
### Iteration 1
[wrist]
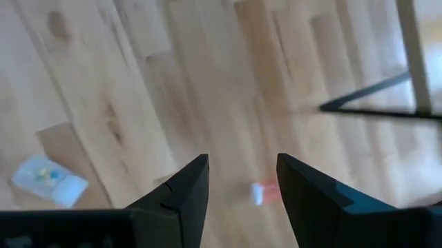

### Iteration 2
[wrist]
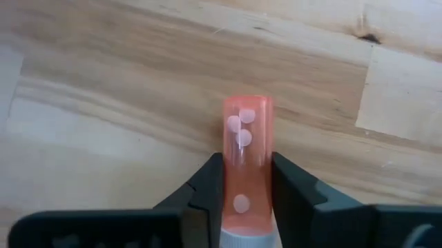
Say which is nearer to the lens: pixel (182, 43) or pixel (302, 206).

pixel (302, 206)

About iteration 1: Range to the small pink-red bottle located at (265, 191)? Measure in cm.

30.6 centimetres

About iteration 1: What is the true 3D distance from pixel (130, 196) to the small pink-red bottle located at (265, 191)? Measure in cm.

17.7 centimetres

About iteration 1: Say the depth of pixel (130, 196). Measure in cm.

27.5 centimetres

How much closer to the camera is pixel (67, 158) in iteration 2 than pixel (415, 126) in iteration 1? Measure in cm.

23.1 centimetres

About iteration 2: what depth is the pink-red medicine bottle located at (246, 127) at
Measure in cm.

9.3 centimetres

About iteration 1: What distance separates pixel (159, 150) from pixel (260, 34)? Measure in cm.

19.2 centimetres

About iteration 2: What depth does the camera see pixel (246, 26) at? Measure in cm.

11.0 centimetres

